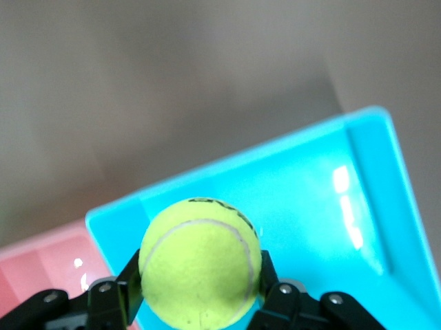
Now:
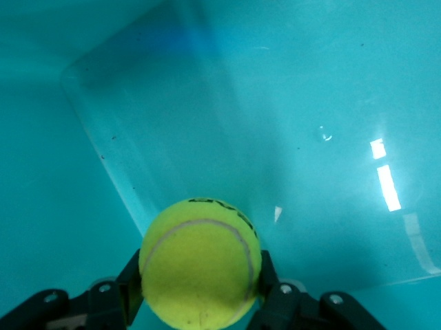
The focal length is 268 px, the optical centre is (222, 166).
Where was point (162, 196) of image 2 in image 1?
hidden
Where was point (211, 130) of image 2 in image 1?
hidden
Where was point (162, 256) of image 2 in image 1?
moved
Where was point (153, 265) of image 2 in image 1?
moved
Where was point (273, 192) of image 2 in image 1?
hidden
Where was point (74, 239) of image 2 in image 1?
hidden
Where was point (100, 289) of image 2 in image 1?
on the gripper
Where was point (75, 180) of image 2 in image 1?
hidden
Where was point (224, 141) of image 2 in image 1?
hidden
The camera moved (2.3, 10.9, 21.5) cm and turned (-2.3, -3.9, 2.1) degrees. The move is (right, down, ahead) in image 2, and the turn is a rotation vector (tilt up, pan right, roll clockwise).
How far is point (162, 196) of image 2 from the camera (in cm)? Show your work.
Same point in image 1: hidden, so can't triangulate
Depth by eye ≈ 19.8 cm
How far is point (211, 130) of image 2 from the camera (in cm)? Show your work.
Same point in image 1: hidden, so can't triangulate
Depth by eye ≈ 17.5 cm
